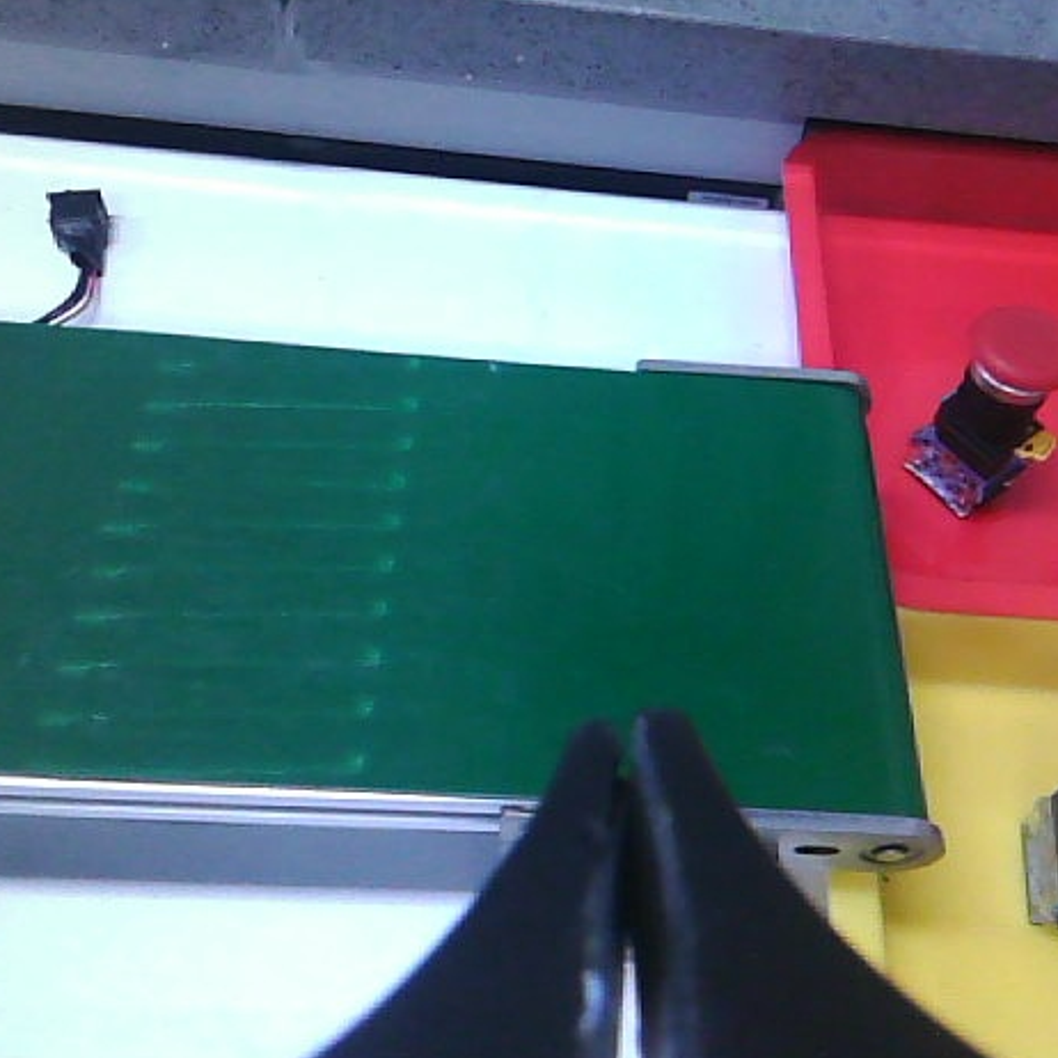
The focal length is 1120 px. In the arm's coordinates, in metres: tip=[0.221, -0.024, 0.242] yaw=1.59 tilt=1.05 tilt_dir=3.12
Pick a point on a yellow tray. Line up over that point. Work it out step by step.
Yellow tray: pixel (1024, 701)
Going straight down, the gripper lands: below the image
Offset right in the image ≈ 0.146 m
Offset up in the image ≈ 0.140 m
Image right, in the arm's axes = (cos(yaw), sin(yaw)) = (cos(1.59), sin(1.59)) = (-0.019, 1.000)
Image up, in the arm's axes = (-sin(yaw), cos(yaw)) = (-1.000, -0.019)
Move = offset right × image right + offset up × image up = 0.146 × (-0.019, 1.000) + 0.140 × (-1.000, -0.019) = (-0.143, 0.143) m
Target = tip + move = (0.221, -0.024) + (-0.143, 0.143) = (0.078, 0.119) m
Distance to move = √((-0.143)² + 0.143²) = 0.202 m
Lined up before the move (within 0.02 m)? 0.202 ≥ 0.02, so no
